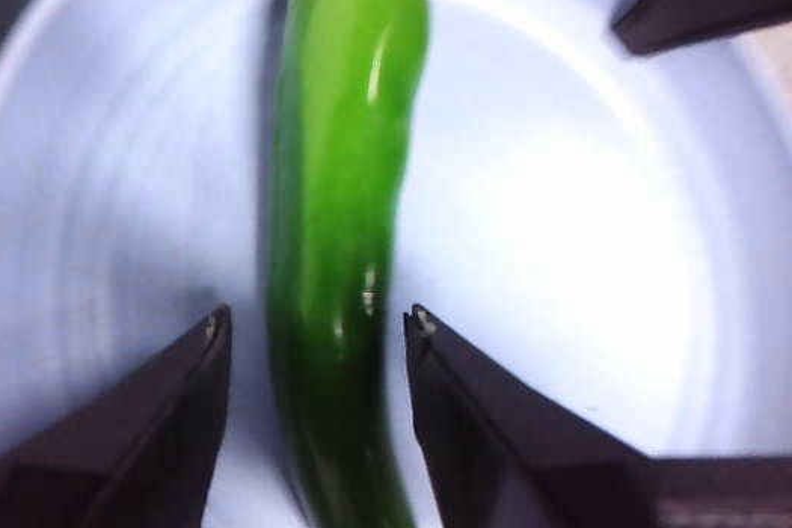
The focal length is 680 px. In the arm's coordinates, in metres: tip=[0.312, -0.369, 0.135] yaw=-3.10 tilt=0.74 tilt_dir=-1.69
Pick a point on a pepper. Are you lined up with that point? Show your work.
Pepper: pixel (349, 207)
Going straight down, the gripper lands at: (314, 336)
Error right in the image ≈ 0.006 m
Error up in the image ≈ 0.026 m
Image right, in the arm's axes = (cos(yaw), sin(yaw)) = (cos(-3.10), sin(-3.10)) = (-0.999, -0.042)
Image up, in the arm's axes = (-sin(yaw), cos(yaw)) = (0.042, -0.999)
Move = error right * image right + error up * image up = 0.006 * (-0.999, -0.042) + 0.026 * (0.042, -0.999) = (-0.005, -0.026) m
Target = tip + move = (0.312, -0.369) + (-0.005, -0.026) = (0.307, -0.395) m
Distance to move = sqrt((-0.005)^2 + (-0.026)^2) = 0.026 m
Lined up (within 0.02 m)? 0.026 >= 0.02, so no
